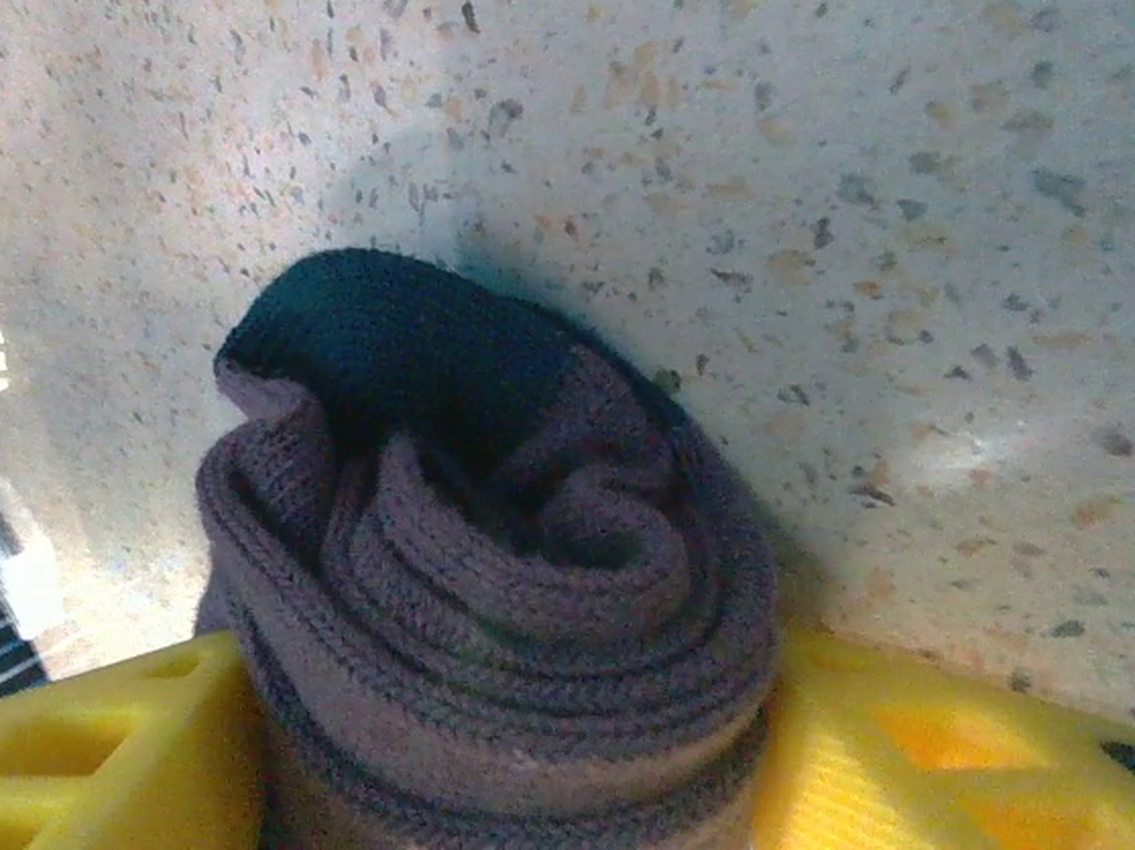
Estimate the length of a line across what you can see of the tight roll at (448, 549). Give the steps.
Actual span ≈ 5.5 cm
Opposite edges: (210, 549), (769, 549)
Apparent span = 769 − 210 = 559 px
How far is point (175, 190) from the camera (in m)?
0.16
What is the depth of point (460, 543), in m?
0.07
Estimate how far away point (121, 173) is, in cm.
17.5
